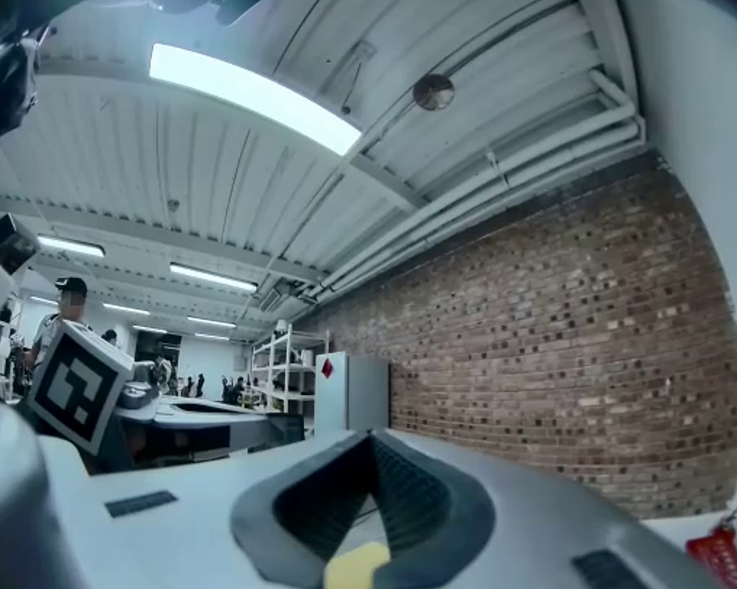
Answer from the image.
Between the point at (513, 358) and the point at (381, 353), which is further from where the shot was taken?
point at (381, 353)
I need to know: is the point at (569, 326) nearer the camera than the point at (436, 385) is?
Yes.
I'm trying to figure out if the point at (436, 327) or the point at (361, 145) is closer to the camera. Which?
point at (361, 145)
